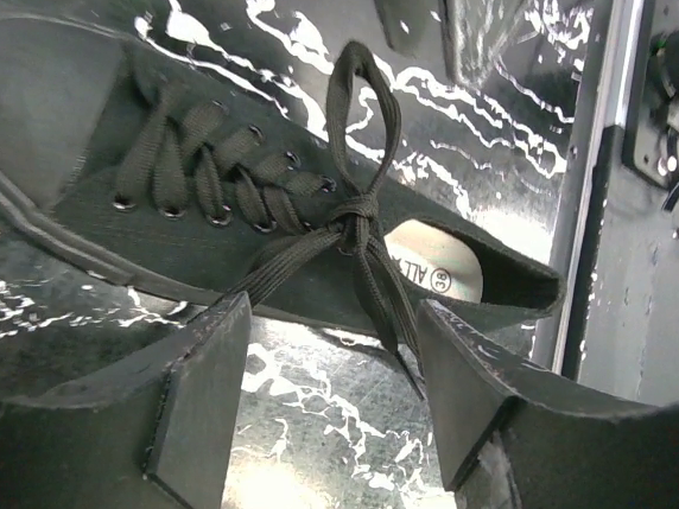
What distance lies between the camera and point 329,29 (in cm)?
24.8

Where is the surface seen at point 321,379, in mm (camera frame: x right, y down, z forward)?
(-9, 61, 229)

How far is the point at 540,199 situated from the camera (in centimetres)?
30.9

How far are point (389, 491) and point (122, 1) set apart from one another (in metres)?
0.268

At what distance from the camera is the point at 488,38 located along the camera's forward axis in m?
0.147

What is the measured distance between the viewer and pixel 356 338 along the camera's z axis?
239mm

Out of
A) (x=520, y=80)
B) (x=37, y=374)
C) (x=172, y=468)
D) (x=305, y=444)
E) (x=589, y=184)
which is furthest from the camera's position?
(x=589, y=184)

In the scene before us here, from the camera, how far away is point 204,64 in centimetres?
21.7

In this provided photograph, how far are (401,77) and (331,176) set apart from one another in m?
0.119

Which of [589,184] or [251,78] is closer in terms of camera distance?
[251,78]

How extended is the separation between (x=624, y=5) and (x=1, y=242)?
0.462 metres

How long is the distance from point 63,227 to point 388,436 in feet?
0.592

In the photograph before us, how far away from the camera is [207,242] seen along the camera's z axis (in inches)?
6.85

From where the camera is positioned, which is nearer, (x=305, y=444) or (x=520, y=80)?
(x=305, y=444)

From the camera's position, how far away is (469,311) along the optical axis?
0.642ft

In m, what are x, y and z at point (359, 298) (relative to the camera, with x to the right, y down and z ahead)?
(0.007, 0.017, 0.177)

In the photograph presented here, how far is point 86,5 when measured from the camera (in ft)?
0.644

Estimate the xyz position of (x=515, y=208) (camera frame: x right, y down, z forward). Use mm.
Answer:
(114, -30, 298)

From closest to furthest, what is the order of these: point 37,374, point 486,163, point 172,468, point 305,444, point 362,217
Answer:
point 172,468 < point 362,217 < point 37,374 < point 305,444 < point 486,163

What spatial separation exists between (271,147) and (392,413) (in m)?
0.153

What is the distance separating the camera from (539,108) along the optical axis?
31.6 cm
